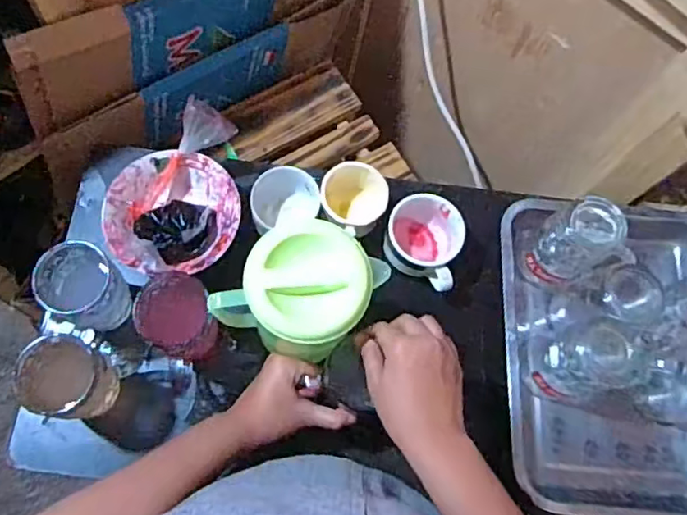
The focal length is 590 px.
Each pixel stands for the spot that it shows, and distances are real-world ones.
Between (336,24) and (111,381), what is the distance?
0.66 m

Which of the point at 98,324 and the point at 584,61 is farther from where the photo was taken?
the point at 584,61

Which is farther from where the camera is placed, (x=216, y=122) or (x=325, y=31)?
(x=325, y=31)

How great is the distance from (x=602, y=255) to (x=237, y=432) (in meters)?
0.42

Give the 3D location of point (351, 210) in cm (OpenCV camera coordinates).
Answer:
(0.8, -5.9, 72.0)

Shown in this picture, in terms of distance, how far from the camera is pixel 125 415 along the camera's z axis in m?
0.66

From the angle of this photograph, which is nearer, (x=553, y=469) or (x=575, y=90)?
(x=553, y=469)

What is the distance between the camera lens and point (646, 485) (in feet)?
2.27

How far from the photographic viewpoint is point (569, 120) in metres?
0.90

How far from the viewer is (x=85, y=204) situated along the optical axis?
72.3cm

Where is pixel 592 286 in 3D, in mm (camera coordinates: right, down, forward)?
(270, 30, 670)

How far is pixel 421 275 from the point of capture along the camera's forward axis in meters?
0.69

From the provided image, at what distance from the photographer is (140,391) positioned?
26.24 inches

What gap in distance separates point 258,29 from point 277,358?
0.51 metres

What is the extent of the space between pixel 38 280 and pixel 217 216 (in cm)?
21.8

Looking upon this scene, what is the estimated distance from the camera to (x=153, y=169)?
695 mm

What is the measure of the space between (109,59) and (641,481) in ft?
2.60

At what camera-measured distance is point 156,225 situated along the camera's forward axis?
674mm

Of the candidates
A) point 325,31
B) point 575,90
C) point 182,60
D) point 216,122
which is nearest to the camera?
point 216,122

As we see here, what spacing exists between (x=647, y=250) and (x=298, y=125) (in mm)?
518

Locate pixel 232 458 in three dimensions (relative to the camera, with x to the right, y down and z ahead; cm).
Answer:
(-10.3, 18.3, 54.4)

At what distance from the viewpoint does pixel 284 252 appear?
0.52 metres

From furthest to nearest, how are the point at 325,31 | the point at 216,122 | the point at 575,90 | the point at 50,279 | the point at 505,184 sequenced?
the point at 505,184 > the point at 325,31 > the point at 575,90 > the point at 216,122 > the point at 50,279
